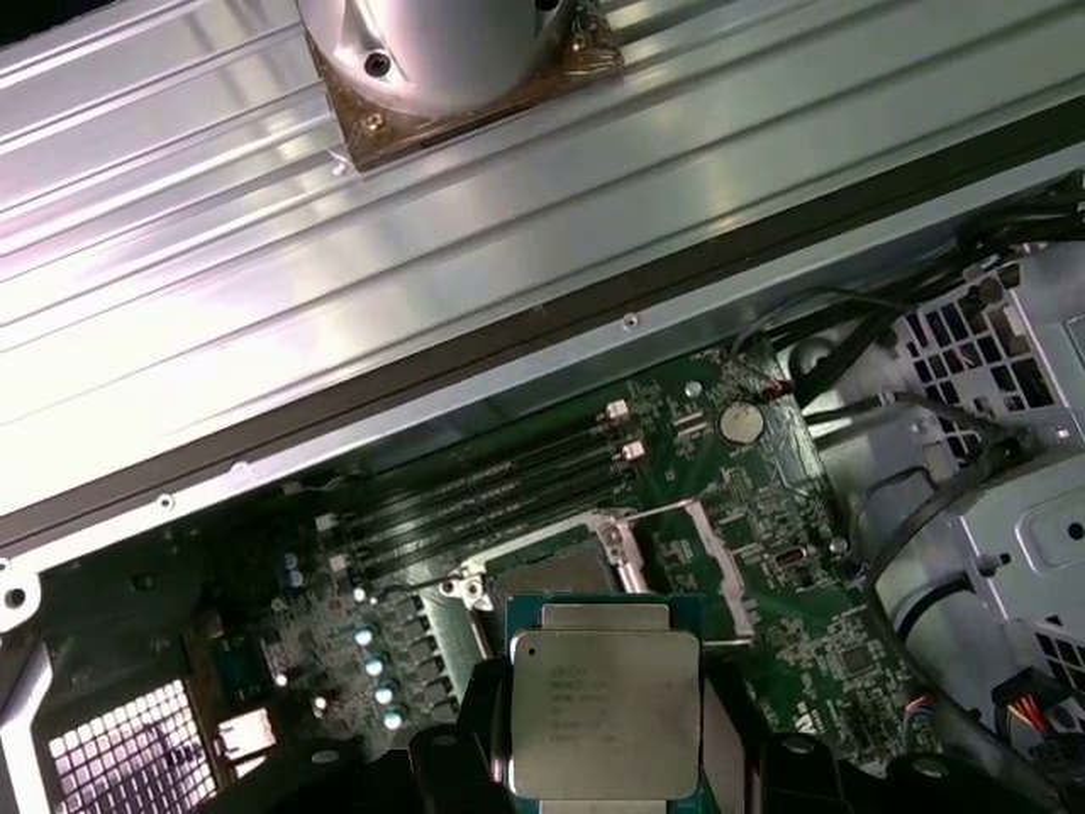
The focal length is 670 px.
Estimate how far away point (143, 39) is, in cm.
38.8
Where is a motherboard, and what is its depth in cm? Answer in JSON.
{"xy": [675, 479], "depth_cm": 32.6}
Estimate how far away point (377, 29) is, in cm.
31.5
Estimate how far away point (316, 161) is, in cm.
37.7
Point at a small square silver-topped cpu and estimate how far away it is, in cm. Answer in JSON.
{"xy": [604, 699], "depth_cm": 14.5}
